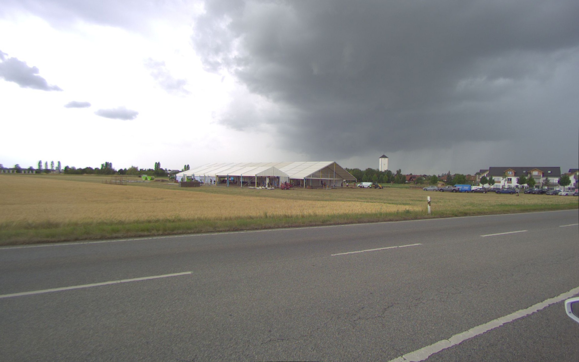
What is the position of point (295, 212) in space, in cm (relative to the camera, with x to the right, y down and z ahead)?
(18, 143, 1516)

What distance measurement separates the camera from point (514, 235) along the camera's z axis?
358 inches

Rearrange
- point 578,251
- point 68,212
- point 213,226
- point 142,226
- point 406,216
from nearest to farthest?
point 578,251
point 142,226
point 213,226
point 68,212
point 406,216

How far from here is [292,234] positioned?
883 cm

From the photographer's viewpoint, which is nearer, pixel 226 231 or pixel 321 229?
pixel 226 231

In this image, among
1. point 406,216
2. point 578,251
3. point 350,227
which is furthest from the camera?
point 406,216

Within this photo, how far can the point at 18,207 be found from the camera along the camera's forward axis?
1274 centimetres

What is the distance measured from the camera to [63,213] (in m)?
11.4

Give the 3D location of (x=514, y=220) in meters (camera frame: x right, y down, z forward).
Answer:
(9.79, 1.58, 13.04)

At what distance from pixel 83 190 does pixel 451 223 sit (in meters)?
34.5

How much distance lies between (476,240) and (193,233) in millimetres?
7854

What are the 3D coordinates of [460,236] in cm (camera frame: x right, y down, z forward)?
(502, 153, 883)

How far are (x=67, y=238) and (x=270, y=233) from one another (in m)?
5.19

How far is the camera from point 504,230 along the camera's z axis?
1004 centimetres

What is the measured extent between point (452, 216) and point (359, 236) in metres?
8.55

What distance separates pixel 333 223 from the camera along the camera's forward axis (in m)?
11.3

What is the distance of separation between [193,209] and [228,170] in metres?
63.3

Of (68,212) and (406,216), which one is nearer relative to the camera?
(68,212)

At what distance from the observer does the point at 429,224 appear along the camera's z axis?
11274 mm

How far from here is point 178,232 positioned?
28.9ft

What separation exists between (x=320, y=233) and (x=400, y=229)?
9.74 ft

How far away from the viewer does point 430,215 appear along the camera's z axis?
14.8 metres

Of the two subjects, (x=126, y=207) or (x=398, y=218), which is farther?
(x=126, y=207)
